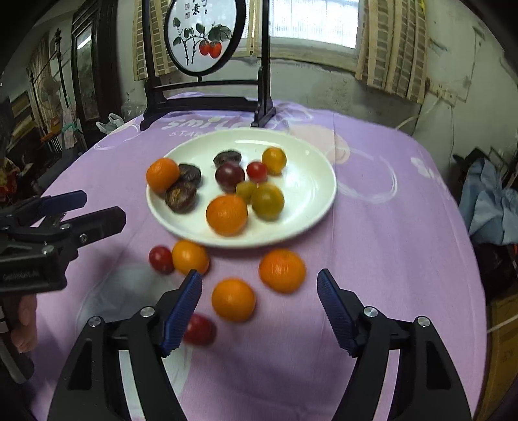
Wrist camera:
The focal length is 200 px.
Suppose the frame gets spun around a half turn. Would the mandarin at (282, 270) then be to the left or right of the orange tomato at (190, 256)?
[A] right [B] left
-> [B]
If a scanner swept across the photo starting from its left edge, which would it reach first, the mandarin at (282, 270) or the orange tomato at (190, 256)?
[A] the orange tomato [B] the mandarin
-> [A]
